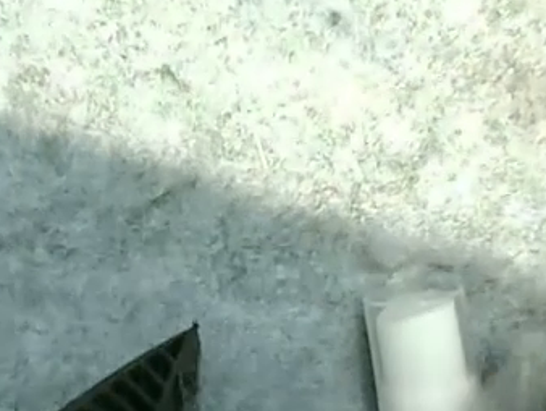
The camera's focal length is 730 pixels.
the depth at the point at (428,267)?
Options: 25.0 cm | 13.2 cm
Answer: 13.2 cm
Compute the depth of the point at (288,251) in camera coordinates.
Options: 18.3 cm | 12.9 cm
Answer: 12.9 cm
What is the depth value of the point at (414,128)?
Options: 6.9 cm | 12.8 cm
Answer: 12.8 cm
